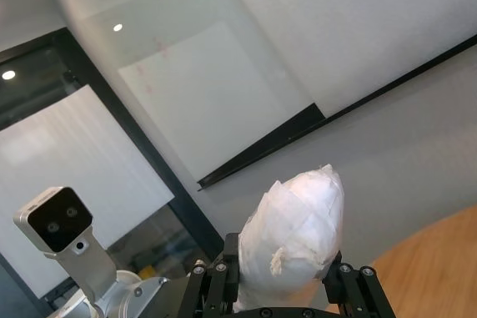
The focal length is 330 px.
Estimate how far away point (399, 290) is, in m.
0.49
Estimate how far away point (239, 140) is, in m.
1.20
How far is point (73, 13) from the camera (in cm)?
188.1
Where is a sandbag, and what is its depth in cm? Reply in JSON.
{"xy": [296, 224], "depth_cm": 13.4}
